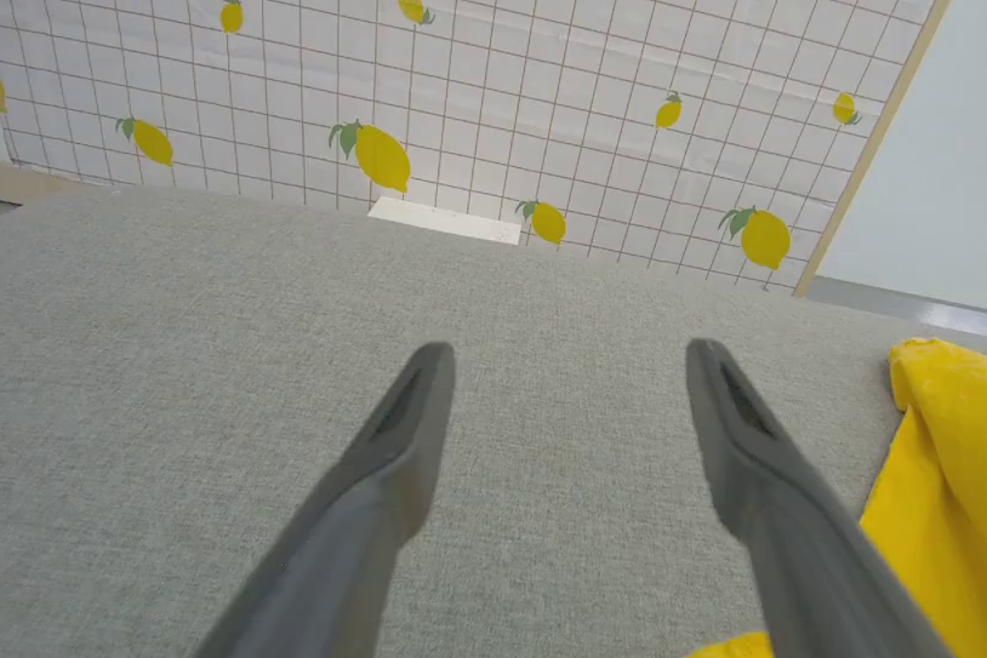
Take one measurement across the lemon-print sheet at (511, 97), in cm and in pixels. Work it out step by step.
Actual size ~ 122.9 cm
Opposite edges: (4, 97), (886, 97)
Size in pixels = 886 - 4 = 882 px
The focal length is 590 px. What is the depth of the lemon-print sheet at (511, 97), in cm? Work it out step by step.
Depth = focal length * actual size / size in pixels = 590 * 122.9 / 882 = 82.2 cm
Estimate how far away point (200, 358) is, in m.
0.241
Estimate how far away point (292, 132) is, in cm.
82.7
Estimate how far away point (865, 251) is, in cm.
109.4
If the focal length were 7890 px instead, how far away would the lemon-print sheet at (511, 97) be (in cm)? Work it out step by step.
Depth = focal length * actual size / size in pixels = 7890 * 122.9 / 882 = 1099.4 cm
